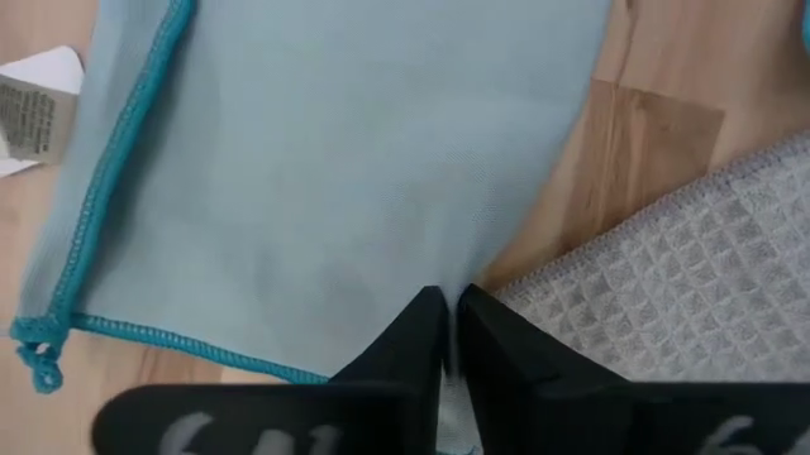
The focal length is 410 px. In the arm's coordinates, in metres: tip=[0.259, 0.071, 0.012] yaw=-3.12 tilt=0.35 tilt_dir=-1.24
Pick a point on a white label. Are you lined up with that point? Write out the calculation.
White label: at (38, 108)
Where the gripper would land: (448, 291)
Gap right in the picture ≈ -0.138 m
Gap up in the picture ≈ 0.062 m
Picture right, in the arm's axes = (cos(yaw), sin(yaw)) = (cos(-3.12), sin(-3.12)) = (-1.000, -0.022)
Picture up, in the arm's axes = (-sin(yaw), cos(yaw)) = (0.022, -1.000)
Move = gap right × picture right + gap up × picture up = -0.138 × (-1.000, -0.022) + 0.062 × (0.022, -1.000) = (0.139, -0.059) m
Goal = tip + move = (0.259, 0.071) + (0.139, -0.059) = (0.398, 0.012) m
Length of the move = √(0.139² + (-0.059)²) = 0.151 m
Lined up (within 0.02 m)? 0.151 ≥ 0.02, so no
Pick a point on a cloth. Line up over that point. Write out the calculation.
Cloth: at (317, 185)
Where the gripper would land: (448, 291)
Gap right in the picture ≈ -0.041 m
Gap up in the picture ≈ 0.034 m
Picture right, in the arm's axes = (cos(yaw), sin(yaw)) = (cos(-3.12), sin(-3.12)) = (-1.000, -0.022)
Picture up, in the arm's axes = (-sin(yaw), cos(yaw)) = (0.022, -1.000)
Move = gap right × picture right + gap up × picture up = -0.041 × (-1.000, -0.022) + 0.034 × (0.022, -1.000) = (0.042, -0.033) m
Goal = tip + move = (0.259, 0.071) + (0.042, -0.033) = (0.301, 0.038) m
Length of the move = √(0.042² + (-0.033)²) = 0.053 m
Lined up before moving (within 0.02 m)? 0.053 ≥ 0.02, so no
